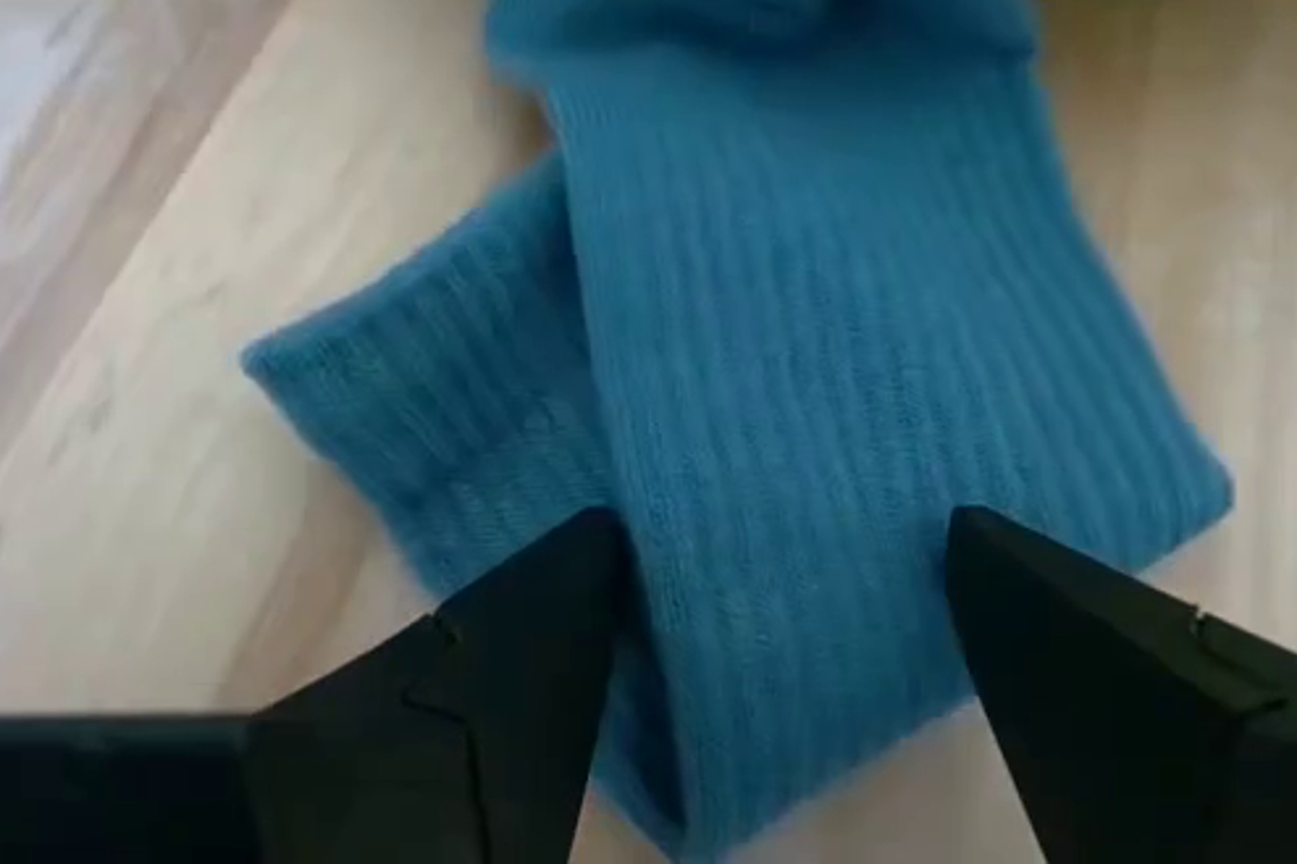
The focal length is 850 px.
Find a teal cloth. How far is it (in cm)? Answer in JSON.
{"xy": [765, 329], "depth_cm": 10.8}
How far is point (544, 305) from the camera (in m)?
0.112
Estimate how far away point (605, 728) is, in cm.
10.0
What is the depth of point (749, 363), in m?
0.106
